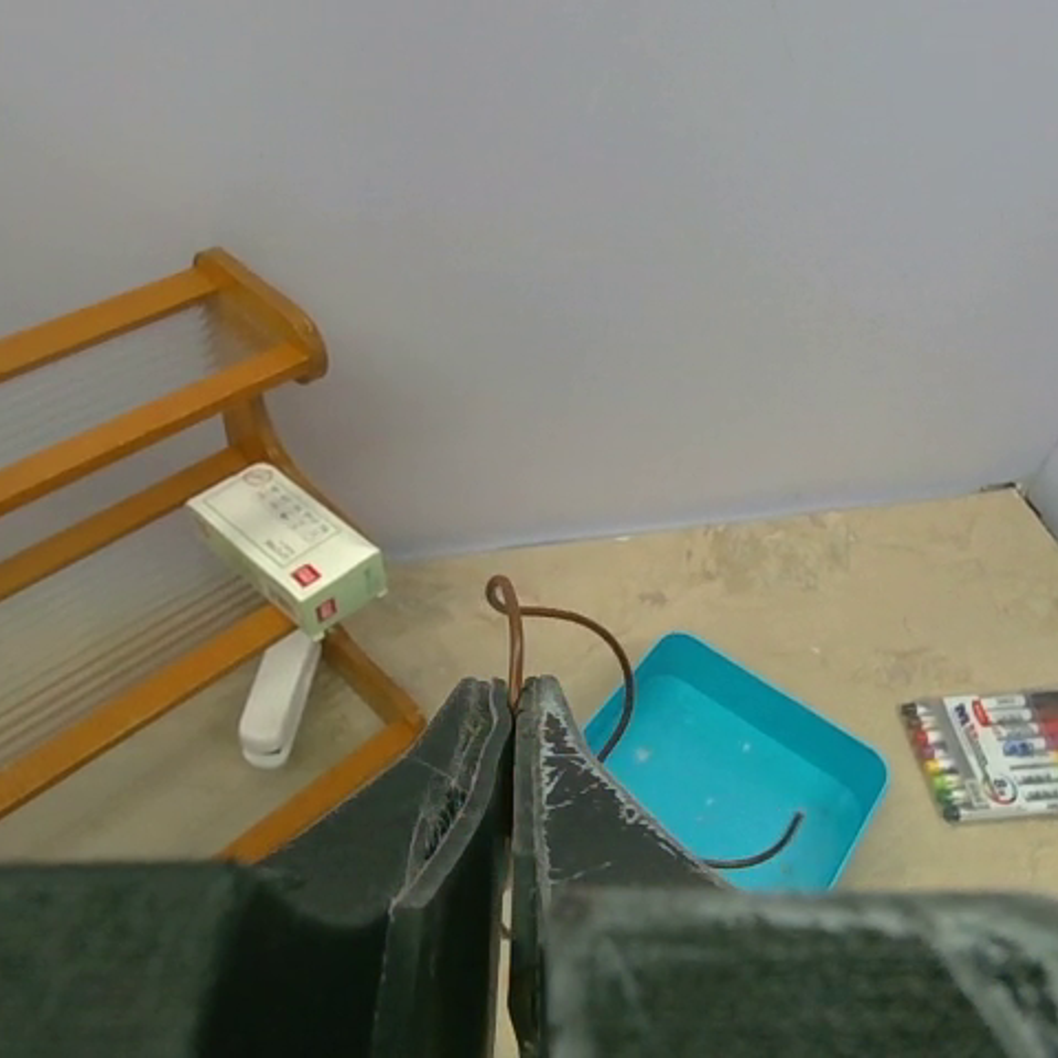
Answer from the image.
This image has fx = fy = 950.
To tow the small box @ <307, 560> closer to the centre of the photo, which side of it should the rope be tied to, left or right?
right
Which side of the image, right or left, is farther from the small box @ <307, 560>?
right
